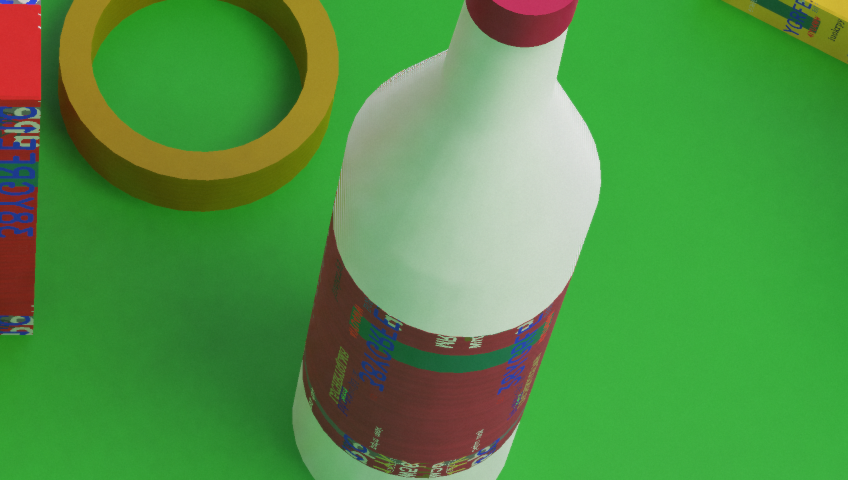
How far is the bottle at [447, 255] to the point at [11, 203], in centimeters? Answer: 16.8 centimetres
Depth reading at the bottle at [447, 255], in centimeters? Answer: 97.2 centimetres
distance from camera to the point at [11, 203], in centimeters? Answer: 106.9 centimetres
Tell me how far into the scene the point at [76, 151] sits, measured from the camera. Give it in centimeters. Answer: 119.2 centimetres
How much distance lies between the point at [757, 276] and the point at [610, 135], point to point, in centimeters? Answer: 7.4 centimetres
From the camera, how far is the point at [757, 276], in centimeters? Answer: 120.1 centimetres
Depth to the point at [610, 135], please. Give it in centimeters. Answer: 122.0 centimetres
